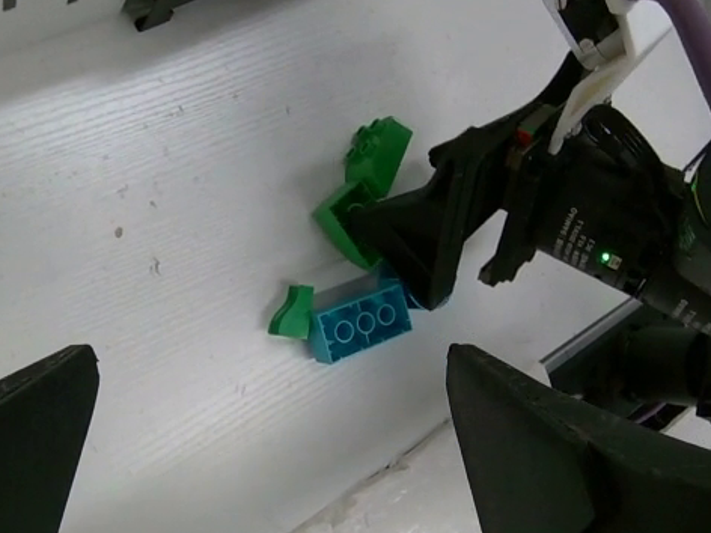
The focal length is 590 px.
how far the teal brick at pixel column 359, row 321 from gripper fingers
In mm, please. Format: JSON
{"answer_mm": 227}
